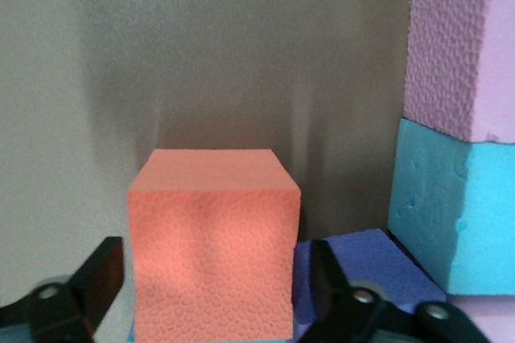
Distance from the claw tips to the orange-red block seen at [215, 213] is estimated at 0.054 meters.
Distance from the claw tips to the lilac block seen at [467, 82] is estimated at 0.127 meters.
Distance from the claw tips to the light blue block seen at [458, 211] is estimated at 0.103 meters.
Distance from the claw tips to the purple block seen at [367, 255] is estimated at 0.073 meters.
